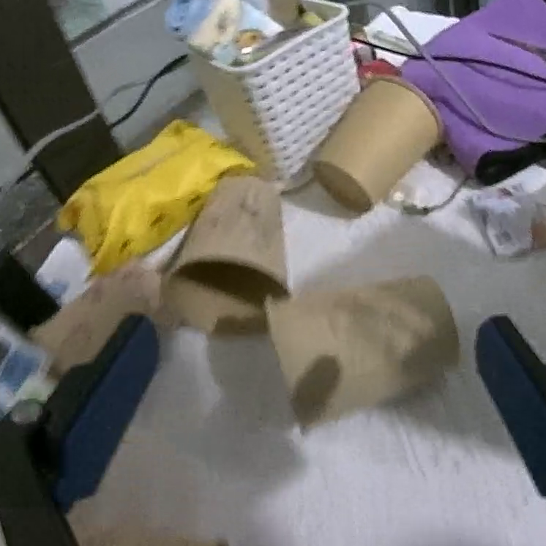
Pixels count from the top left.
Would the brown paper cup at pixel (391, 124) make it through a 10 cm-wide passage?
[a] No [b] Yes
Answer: [b] Yes
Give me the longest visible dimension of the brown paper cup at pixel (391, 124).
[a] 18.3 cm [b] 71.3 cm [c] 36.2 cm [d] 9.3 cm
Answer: [d] 9.3 cm
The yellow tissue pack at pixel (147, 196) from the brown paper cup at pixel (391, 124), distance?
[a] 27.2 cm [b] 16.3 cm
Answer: [b] 16.3 cm
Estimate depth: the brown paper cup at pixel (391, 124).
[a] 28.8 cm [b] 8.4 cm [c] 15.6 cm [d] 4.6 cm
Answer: [a] 28.8 cm
